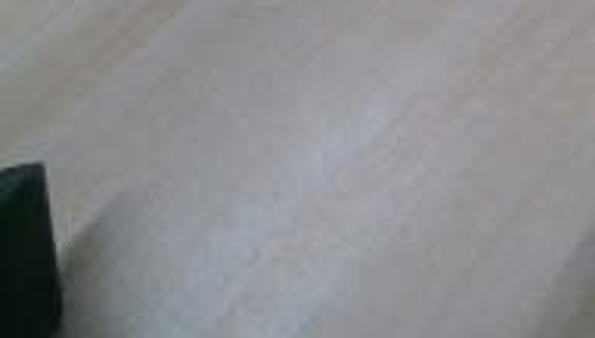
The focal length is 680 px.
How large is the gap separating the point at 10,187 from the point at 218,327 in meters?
0.054

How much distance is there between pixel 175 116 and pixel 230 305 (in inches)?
1.81

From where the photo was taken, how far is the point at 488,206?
139 millimetres

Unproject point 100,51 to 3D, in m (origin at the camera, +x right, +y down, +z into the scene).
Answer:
(-0.047, -0.028, 0.162)

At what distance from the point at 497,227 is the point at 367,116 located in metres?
0.037

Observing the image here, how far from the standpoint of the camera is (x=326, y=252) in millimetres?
134

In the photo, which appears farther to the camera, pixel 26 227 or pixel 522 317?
pixel 522 317

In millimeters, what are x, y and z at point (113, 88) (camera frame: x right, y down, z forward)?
(-42, -19, 155)

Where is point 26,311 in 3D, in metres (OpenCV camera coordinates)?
(-0.036, 0.019, 0.091)

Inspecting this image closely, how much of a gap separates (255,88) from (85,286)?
0.059 metres

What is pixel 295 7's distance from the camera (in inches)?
6.53

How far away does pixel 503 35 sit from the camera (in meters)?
0.158

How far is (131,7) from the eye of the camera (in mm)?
168

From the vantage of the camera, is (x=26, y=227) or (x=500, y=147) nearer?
(x=26, y=227)

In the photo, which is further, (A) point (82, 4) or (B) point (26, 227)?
(A) point (82, 4)

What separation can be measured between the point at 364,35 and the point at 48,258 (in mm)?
93

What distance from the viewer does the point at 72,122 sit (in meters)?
0.148

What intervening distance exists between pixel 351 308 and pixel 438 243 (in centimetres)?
2.3

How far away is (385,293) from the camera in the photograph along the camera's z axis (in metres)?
0.129

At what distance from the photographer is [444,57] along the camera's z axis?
0.157 metres

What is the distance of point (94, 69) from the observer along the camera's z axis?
15.9 cm
